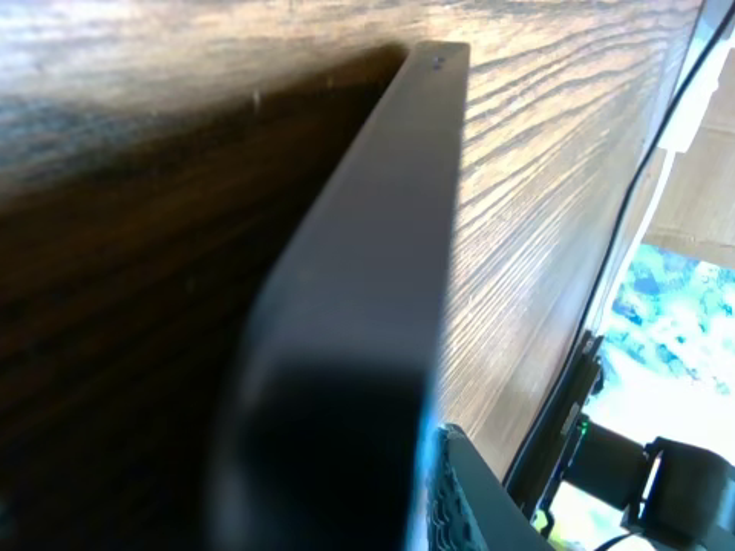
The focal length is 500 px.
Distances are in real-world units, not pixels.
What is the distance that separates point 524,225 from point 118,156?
0.143 metres

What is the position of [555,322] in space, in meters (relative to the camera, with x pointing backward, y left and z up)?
(-0.311, -0.117, -0.029)

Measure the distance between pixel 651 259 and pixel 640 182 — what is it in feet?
1.873

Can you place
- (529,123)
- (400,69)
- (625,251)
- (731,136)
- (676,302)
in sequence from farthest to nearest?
(676,302), (731,136), (625,251), (529,123), (400,69)

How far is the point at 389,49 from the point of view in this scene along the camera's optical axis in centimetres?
7.0

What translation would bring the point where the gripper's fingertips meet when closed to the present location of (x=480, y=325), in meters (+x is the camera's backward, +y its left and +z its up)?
(-0.067, -0.038, 0.018)

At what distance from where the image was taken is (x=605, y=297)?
530 mm

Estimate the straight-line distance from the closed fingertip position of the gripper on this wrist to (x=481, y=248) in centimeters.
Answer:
6.5

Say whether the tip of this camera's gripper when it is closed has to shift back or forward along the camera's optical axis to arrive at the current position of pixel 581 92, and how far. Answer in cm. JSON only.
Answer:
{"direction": "forward", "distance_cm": 7.0}

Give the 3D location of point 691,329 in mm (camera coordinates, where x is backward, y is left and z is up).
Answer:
(-929, -608, -102)

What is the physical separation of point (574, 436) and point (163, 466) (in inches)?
17.71

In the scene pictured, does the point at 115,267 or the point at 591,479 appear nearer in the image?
the point at 115,267

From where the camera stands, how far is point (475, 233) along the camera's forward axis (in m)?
0.126

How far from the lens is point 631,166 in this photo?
36.6 centimetres

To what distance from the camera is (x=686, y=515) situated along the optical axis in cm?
37.8

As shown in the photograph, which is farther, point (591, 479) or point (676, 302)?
point (676, 302)

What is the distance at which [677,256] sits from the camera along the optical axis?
88.7cm

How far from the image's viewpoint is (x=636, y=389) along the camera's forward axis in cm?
104.2

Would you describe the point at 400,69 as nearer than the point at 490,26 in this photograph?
Yes

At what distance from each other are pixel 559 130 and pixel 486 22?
0.080 m

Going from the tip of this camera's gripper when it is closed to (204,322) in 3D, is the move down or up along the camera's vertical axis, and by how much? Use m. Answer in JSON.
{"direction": "up", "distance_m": 0.029}

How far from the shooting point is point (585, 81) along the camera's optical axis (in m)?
0.166

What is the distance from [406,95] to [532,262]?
141 mm

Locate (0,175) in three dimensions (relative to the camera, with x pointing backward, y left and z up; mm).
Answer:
(-36, 27, 7)

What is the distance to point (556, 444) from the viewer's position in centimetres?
42.5

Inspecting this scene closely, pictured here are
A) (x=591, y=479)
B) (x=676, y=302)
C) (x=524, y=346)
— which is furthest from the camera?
(x=676, y=302)

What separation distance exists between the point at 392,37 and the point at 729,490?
464 mm
